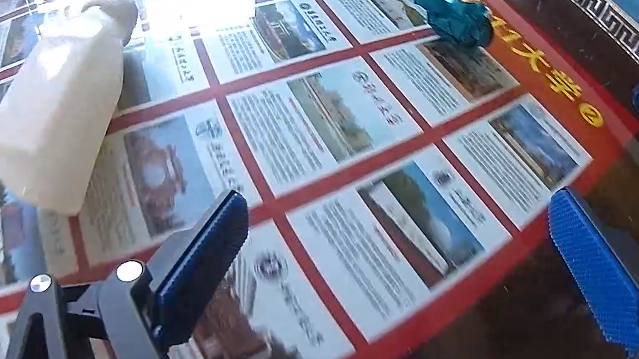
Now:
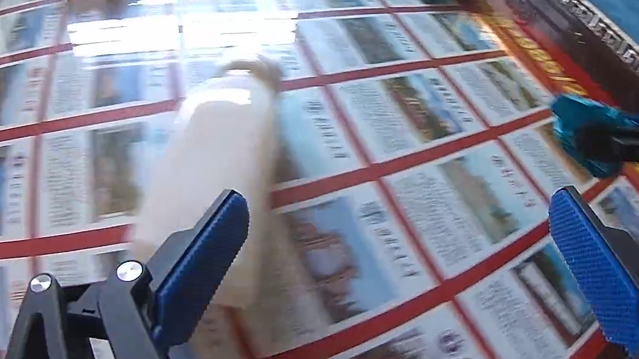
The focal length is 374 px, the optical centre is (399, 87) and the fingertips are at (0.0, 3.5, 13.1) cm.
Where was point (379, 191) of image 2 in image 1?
[220, 109]
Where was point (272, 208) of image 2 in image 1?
[118, 129]
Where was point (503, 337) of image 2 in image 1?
[339, 266]
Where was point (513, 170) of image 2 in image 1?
[379, 85]
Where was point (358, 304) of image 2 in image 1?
[179, 217]
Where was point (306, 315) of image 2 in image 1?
[133, 226]
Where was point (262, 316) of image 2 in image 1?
[97, 227]
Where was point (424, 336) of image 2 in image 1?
[241, 256]
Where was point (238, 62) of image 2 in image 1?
[91, 2]
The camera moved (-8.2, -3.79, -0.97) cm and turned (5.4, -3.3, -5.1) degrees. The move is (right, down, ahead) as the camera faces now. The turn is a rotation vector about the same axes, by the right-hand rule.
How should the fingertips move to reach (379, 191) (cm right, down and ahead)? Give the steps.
Same point in image 1: (220, 109)
Lens distortion: too large to triangulate
Estimated depth ≈ 21.1 cm
Right of the camera ≈ -1.2 cm
Down from the camera ≈ 6.0 cm
From the fingertips = (right, down, depth) − fingertips = (-1.2, 6.0, 21.1) − (0.0, 3.5, 13.1) = (-1.2, 2.5, 8.0) cm
Would the fingertips close on that exact spot? no
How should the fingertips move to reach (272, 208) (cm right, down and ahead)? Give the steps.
Same point in image 1: (118, 129)
Lens distortion: too large to triangulate
Estimated depth ≈ 18.2 cm
Right of the camera ≈ -6.7 cm
Down from the camera ≈ 6.4 cm
From the fingertips = (right, down, depth) − fingertips = (-6.7, 6.4, 18.2) − (0.0, 3.5, 13.1) = (-6.7, 2.9, 5.1) cm
Would the fingertips close on that exact spot? no
